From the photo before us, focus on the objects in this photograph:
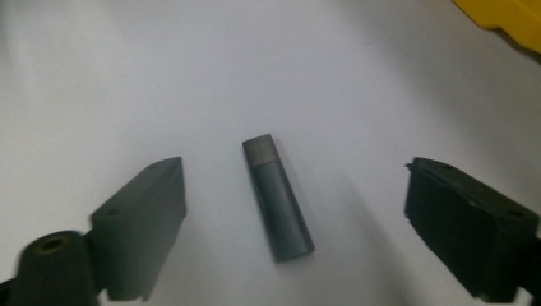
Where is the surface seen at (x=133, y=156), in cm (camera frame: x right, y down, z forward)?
(-7.6, 0.2, 15.4)

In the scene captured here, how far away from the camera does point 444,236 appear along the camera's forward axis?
0.075 metres

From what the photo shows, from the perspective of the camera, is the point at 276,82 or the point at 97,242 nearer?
the point at 97,242

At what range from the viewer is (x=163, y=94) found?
16.9cm

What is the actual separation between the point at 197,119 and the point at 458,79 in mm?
150

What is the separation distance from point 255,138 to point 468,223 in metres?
0.099

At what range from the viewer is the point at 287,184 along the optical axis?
13.3cm

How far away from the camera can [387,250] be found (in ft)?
0.409

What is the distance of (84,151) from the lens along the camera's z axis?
158 millimetres

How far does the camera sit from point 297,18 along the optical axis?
0.605 ft

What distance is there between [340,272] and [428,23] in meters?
0.159

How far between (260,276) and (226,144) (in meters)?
0.069

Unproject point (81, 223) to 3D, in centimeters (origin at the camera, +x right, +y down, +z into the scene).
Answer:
(-9.7, 3.7, 14.1)

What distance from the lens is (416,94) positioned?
0.505 feet

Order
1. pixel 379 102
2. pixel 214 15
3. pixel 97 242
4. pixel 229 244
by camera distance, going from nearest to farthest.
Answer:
pixel 97 242
pixel 229 244
pixel 379 102
pixel 214 15

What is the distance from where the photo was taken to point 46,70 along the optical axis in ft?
0.601

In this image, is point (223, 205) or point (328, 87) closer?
point (223, 205)

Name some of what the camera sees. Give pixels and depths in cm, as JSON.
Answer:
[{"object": "small dark grey stick", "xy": [277, 196], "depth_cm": 13.0}]
